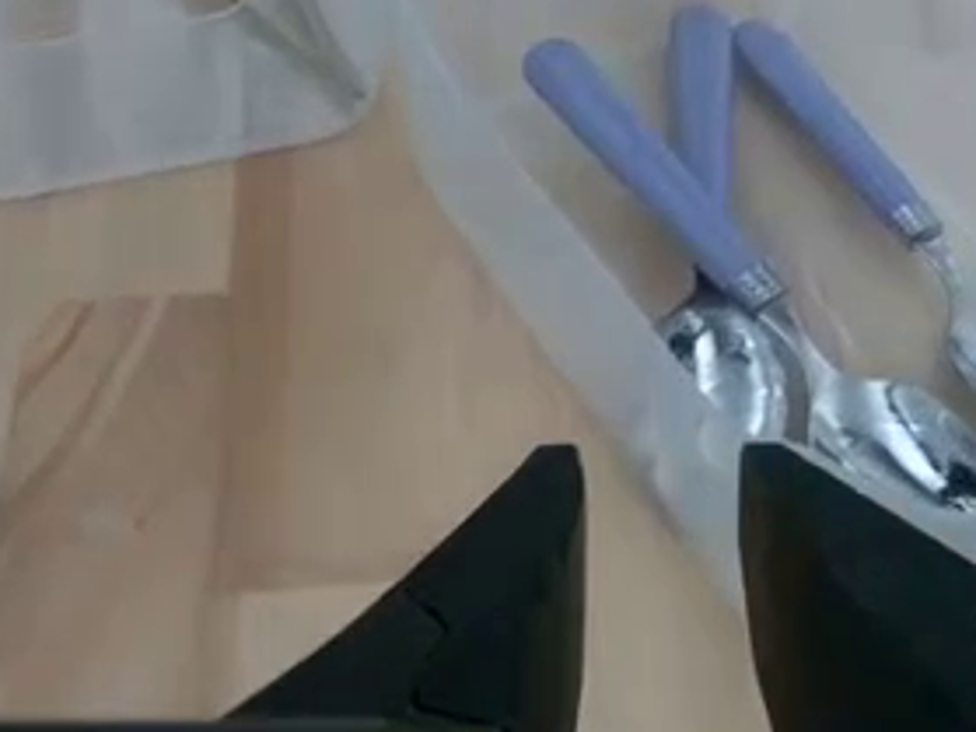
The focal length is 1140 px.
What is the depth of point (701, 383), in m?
0.27
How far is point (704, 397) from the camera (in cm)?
26.3
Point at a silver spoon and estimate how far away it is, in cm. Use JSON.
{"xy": [883, 429], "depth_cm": 25.4}
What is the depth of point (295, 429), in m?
0.26
